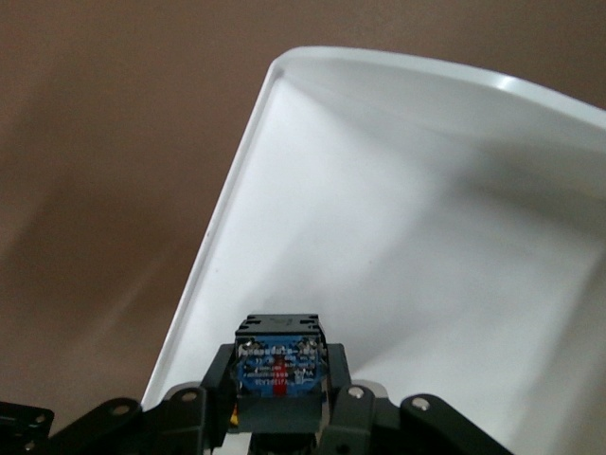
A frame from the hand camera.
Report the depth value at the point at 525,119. 4.1 inches
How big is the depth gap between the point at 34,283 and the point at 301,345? 9.6 inches
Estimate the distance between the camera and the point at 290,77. 6.4 inches
